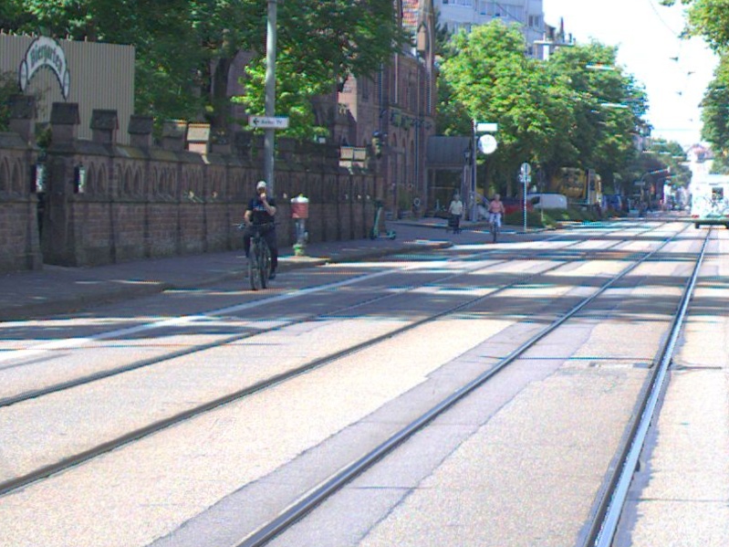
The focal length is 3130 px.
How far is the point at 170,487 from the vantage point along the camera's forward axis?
1524 centimetres

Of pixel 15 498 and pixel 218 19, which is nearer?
pixel 15 498

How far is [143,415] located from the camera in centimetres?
1984

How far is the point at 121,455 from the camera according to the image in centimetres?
1691

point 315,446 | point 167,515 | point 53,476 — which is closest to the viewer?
point 167,515

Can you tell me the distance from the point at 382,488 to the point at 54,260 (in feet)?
113

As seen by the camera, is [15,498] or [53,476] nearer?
[15,498]

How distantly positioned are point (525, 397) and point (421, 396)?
743 millimetres

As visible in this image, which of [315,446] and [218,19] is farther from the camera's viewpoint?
[218,19]

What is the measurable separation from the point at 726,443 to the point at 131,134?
41.2 metres

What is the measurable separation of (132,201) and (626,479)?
1699 inches

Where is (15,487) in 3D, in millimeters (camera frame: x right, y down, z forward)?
(-1675, 1022, 15168)

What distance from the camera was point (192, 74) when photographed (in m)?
77.5

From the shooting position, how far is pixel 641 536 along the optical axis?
13563mm

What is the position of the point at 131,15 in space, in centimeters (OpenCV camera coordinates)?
(-530, -585, 7142)

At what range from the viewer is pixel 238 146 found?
70337 mm

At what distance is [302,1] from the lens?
3094 inches

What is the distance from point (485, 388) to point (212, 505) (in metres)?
8.82

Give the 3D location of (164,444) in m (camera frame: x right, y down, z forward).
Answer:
(-1.12, 0.95, 17.59)

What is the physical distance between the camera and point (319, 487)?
15377 millimetres

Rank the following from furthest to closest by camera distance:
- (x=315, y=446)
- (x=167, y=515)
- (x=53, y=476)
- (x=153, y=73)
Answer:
(x=153, y=73), (x=315, y=446), (x=53, y=476), (x=167, y=515)

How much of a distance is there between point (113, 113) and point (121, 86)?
67 cm

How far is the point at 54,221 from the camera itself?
172ft
